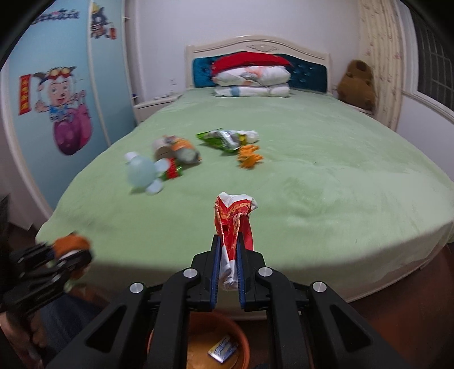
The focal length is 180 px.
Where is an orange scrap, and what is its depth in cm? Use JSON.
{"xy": [250, 156], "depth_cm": 35.4}
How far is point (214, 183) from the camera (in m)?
0.322
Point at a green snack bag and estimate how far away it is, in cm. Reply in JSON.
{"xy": [222, 139], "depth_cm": 42.9}
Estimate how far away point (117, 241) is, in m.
0.234
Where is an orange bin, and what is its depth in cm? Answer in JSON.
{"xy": [240, 331], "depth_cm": 30.9}
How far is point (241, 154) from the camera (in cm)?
37.6
